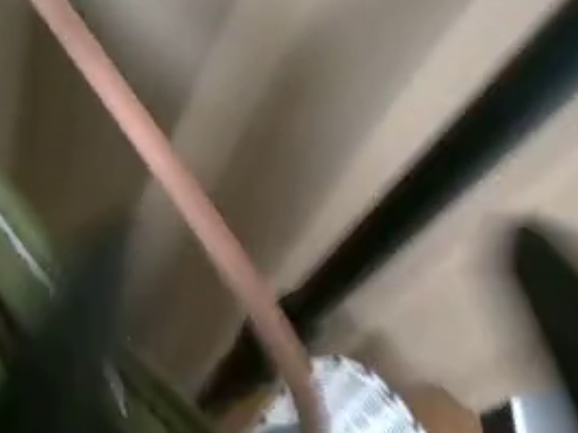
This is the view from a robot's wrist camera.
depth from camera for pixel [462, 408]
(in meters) about 1.231 m
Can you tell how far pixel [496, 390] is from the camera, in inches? about 48.2 in
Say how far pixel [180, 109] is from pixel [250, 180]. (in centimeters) about 11.9 cm
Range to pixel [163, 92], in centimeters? about 58.6 cm
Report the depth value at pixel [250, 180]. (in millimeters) about 693 mm
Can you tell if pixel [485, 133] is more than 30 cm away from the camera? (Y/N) N
